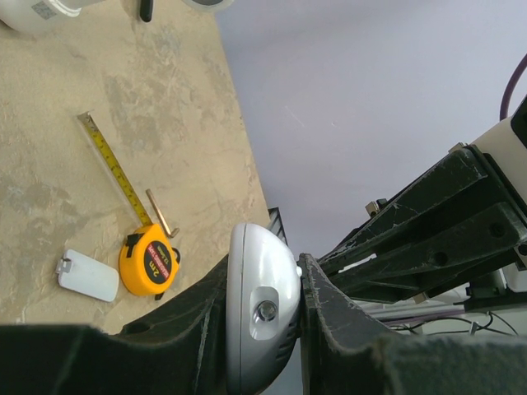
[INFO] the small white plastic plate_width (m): 0.026
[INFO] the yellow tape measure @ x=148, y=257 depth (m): 0.314
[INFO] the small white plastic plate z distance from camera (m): 0.263
